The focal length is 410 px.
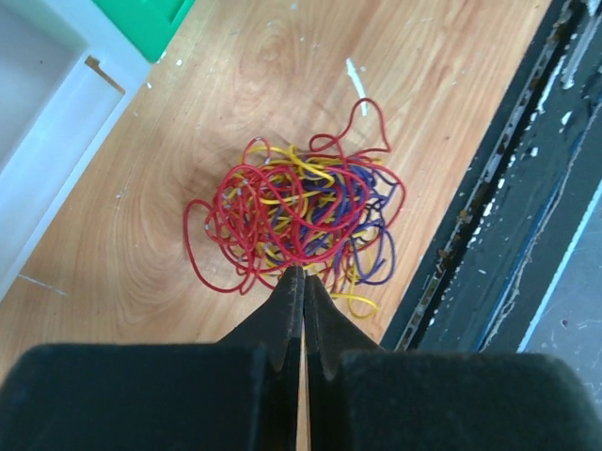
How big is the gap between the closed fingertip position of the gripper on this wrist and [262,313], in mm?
49

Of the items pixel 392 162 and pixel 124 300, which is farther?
pixel 392 162

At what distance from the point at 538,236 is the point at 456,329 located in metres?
0.11

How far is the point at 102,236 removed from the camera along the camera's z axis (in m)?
0.20

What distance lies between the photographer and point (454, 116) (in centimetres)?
27.8

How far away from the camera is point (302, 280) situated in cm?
13.3

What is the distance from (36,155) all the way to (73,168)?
16 mm

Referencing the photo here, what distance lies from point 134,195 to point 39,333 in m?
0.08

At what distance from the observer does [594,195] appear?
0.37 m

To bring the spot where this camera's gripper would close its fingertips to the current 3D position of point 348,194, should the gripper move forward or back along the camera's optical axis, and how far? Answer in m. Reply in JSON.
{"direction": "forward", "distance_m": 0.057}

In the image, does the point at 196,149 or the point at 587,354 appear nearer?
the point at 196,149

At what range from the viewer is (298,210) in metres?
0.20

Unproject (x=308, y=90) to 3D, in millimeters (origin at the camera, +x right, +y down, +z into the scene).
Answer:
(4, -75, 227)

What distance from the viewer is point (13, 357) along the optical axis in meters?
0.19

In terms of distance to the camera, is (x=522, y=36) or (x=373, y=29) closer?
(x=373, y=29)

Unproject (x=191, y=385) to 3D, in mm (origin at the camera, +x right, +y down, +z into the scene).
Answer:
(-9, 13, 32)

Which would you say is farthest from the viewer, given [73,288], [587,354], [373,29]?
[587,354]

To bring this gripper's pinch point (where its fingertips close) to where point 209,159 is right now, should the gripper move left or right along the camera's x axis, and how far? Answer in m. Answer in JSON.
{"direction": "left", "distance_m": 0.048}

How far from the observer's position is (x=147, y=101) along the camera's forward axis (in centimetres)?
19.2

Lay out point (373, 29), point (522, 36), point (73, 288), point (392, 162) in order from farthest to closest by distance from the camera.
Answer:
point (522, 36)
point (392, 162)
point (373, 29)
point (73, 288)

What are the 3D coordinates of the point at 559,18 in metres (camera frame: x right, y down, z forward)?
(0.198, -0.159, 0.308)

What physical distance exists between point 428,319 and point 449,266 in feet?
0.15

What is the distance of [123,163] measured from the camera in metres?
0.19

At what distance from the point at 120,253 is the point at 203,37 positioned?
0.11 meters

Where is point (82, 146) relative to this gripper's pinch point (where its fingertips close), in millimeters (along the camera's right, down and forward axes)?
(-83, -50, 4)

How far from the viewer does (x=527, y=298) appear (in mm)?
354

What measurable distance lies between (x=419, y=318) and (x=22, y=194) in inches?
10.68
